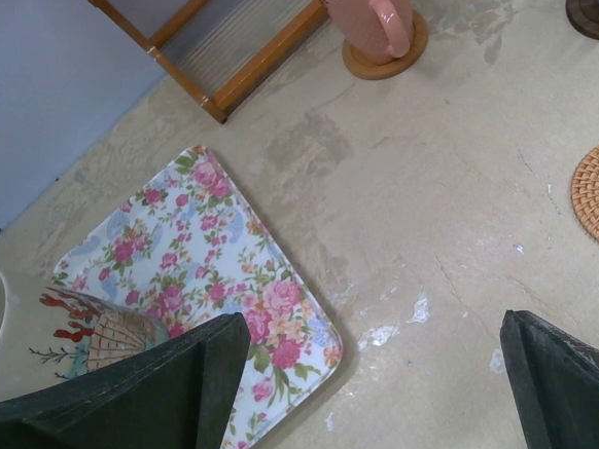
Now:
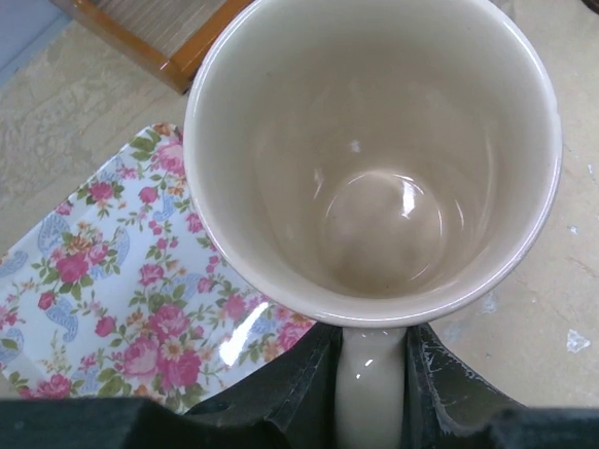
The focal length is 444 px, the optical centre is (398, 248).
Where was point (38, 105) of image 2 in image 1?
[134, 134]
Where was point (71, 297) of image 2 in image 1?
[118, 273]
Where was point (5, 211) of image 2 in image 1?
[98, 208]
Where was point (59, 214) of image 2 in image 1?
[122, 211]
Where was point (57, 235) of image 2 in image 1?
[120, 227]
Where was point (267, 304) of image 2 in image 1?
[238, 293]
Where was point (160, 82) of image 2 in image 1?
[209, 115]
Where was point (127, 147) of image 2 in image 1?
[173, 163]
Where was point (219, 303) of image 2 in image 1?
[207, 288]
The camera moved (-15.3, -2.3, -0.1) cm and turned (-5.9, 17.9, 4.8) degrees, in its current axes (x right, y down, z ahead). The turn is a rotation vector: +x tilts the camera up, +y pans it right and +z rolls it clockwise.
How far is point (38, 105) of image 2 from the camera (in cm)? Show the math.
Same point in image 1: (134, 134)
Lens distortion: small
With the camera's turn undone = (134, 134) rotated by (5.9, -17.9, -4.8) degrees = (-139, 77)
Disparity in x = -139 − 38 = -177 px
Pixels from centre = -139 − 398 = -537 px
Depth = (focal length × move right − pixels from centre × move ahead) / disparity = (444 × (-15.3) − (-537) × (-0.1)) / (-177) = (-6793.2 − 53.7) / (-177) = -6846.9 / (-177) = 38.7 cm
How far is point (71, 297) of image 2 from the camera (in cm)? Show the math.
Same point in image 1: (118, 273)
Lens distortion: small
With the camera's turn undone = (118, 273) rotated by (5.9, -17.9, -4.8) degrees = (-129, 265)
Disparity in x = -129 − 71 = -200 px
Pixels from centre = -129 − 398 = -527 px
Depth = (focal length × move right − pixels from centre × move ahead) / disparity = (444 × (-15.3) − (-527) × (-0.1)) / (-200) = (-6793.2 − 52.7) / (-200) = -6845.9 / (-200) = 34.2 cm
